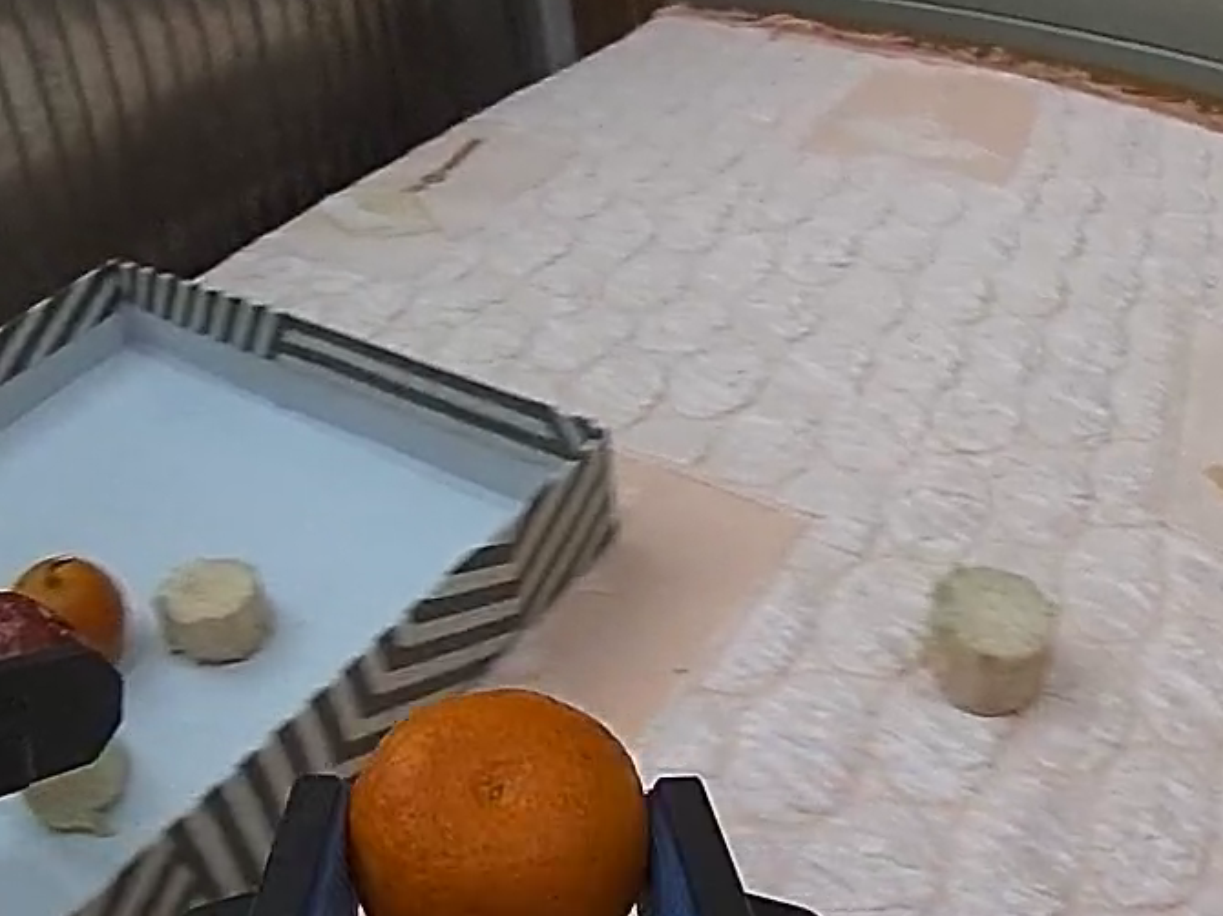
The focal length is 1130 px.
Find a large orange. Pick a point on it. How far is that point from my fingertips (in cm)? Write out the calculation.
Where the fingertips would meet: pixel (482, 837), depth: about 12.9 cm
Large orange: pixel (497, 812), depth: about 10.8 cm
Forward = object depth - fingertip depth = 10.8 - 12.9 = -2.1 cm
Right of the fingertips: about 0.1 cm
Down from the fingertips: about -0.9 cm
Straight-line distance = sqrt(forward^2 + right^2 + down^2) = sqrt((-2.1)^2 + 0.1^2 + (-0.9)^2) = 2.3 cm
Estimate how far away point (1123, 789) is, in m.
0.22
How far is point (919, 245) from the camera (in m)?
0.41
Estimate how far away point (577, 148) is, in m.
0.51
